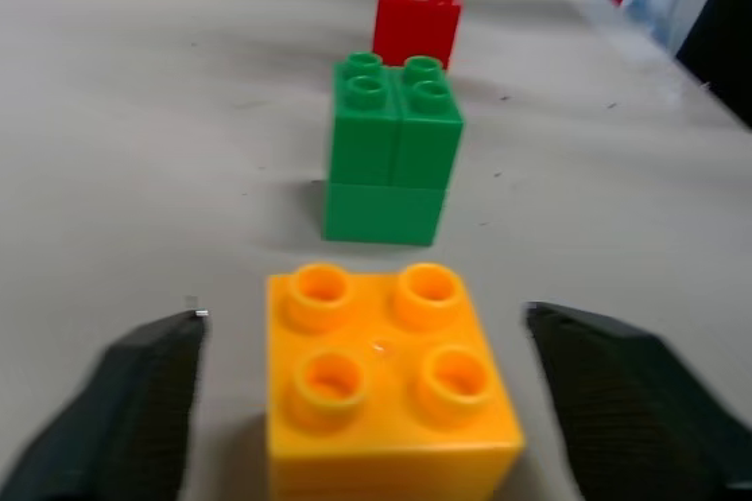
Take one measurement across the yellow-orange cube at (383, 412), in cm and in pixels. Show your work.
Real size ≈ 3.3 cm
Opposite edges: (269, 416), (511, 408)
Size in the image = √((511 − 269)² + (416 − 408)²) = 242 px
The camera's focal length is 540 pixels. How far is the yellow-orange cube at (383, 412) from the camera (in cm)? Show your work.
Depth = focal length × real size / size in the image = 540 × 3.3 / 242 = 7.4 cm
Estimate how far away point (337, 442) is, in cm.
6.7
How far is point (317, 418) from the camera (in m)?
0.066
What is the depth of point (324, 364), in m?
0.072
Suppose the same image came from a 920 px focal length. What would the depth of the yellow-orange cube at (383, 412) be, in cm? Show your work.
Depth = focal length × real size / size in the image = 920 × 3.3 / 242 = 12.5 cm
